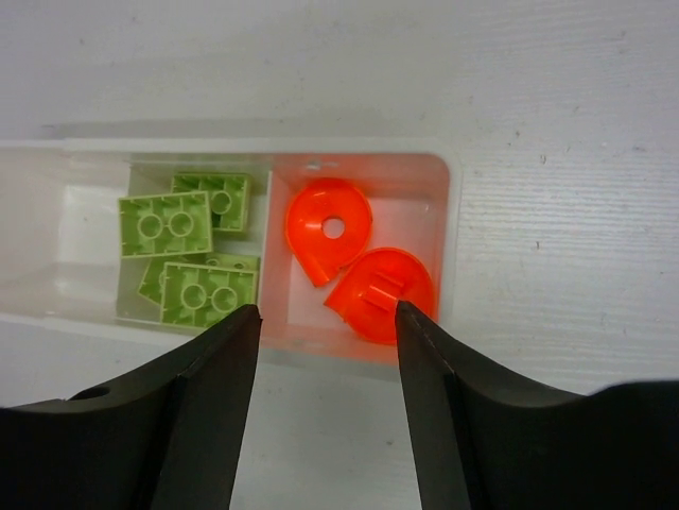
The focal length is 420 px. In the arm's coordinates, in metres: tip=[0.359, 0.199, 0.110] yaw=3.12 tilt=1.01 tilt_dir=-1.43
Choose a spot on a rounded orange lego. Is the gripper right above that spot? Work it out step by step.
Rounded orange lego: pixel (329, 199)
Spot straight below the gripper: (366, 310)
Offset right in the picture ≈ -0.017 m
Offset up in the picture ≈ 0.058 m
Picture right, in the arm's axes = (cos(yaw), sin(yaw)) = (cos(3.12), sin(3.12)) = (-1.000, 0.022)
Picture up, in the arm's axes = (-sin(yaw), cos(yaw)) = (-0.022, -1.000)
Move = offset right × picture right + offset up × picture up = -0.017 × (-1.000, 0.022) + 0.058 × (-0.022, -1.000) = (0.016, -0.058) m
Target = tip + move = (0.359, 0.199) + (0.016, -0.058) = (0.375, 0.141) m
Length of the move = √(0.016² + (-0.058)²) = 0.060 m
Lined up (within 0.02 m)? 0.060 ≥ 0.02, so no
